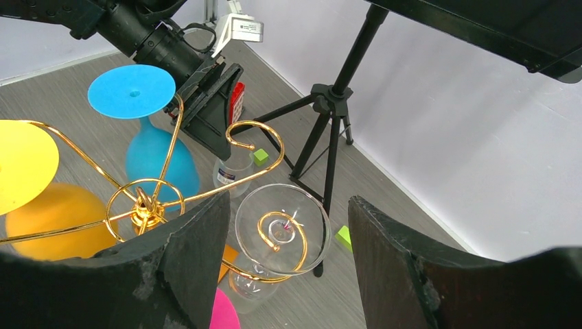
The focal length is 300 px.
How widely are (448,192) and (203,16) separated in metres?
0.864

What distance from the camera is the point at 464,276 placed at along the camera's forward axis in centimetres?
4.8

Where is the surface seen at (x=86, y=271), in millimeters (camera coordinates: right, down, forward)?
(-33, 17, 47)

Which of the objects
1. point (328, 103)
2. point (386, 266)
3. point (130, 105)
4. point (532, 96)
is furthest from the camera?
point (532, 96)

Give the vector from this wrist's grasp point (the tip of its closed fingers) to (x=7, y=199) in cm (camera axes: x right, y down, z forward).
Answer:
(-18.4, 0.6, 4.3)

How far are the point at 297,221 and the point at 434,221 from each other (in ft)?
1.881

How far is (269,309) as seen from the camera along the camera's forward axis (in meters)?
0.509

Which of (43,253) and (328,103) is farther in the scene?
(328,103)

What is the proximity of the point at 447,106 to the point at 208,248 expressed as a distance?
59.2cm

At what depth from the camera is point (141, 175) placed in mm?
334

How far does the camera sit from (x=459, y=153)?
0.606 m

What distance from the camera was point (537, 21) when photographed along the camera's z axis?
0.276 meters

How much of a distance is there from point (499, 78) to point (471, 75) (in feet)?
0.141

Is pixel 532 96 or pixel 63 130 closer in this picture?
pixel 532 96

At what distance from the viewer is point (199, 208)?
116mm

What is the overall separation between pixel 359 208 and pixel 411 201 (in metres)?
0.649

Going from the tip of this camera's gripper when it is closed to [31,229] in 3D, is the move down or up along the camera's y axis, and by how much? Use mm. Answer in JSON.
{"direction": "down", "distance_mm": 40}

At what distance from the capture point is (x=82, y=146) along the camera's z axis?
0.582 meters

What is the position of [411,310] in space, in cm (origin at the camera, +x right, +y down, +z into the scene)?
(2.8, 3.5, 7.0)

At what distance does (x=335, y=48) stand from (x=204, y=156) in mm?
388

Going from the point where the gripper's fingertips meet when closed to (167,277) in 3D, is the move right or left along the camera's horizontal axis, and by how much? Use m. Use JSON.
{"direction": "left", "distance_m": 0.030}

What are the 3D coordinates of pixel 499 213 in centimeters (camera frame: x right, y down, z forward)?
(42.7, 9.9, 60.8)

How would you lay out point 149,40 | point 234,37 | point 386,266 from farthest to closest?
point 234,37
point 149,40
point 386,266

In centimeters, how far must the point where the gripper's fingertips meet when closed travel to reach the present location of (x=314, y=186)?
52.0

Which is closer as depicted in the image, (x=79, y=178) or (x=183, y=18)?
(x=79, y=178)

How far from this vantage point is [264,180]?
25.27 inches

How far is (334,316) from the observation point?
0.528 metres
